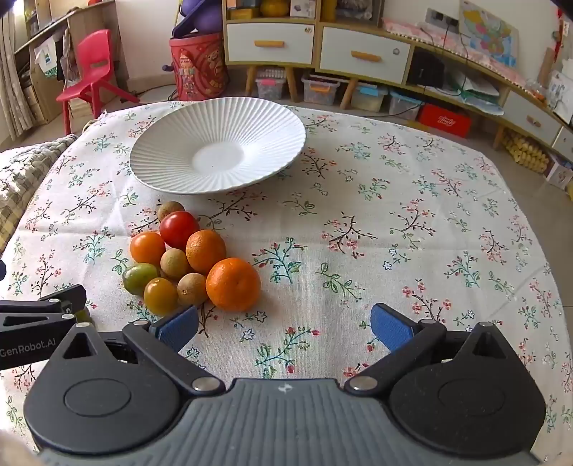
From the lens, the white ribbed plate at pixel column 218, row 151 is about 12.5 inches away.
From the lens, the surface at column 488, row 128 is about 40.7 inches away.
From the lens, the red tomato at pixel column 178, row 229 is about 8.6 inches away.
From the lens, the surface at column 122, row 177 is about 11.5 inches away.
